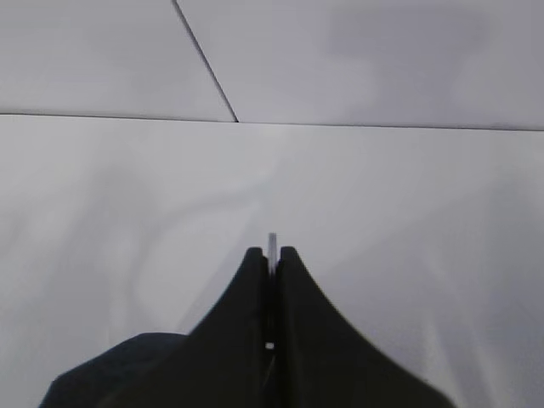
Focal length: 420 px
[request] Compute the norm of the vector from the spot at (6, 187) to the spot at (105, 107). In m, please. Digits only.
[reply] 0.132
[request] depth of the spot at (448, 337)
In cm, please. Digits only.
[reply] 26.3
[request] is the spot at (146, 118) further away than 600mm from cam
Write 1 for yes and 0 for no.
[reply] 0
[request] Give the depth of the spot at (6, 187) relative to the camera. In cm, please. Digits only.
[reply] 43.0
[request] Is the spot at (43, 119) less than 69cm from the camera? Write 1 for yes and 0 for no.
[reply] 1
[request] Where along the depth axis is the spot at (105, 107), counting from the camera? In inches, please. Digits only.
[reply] 16.7
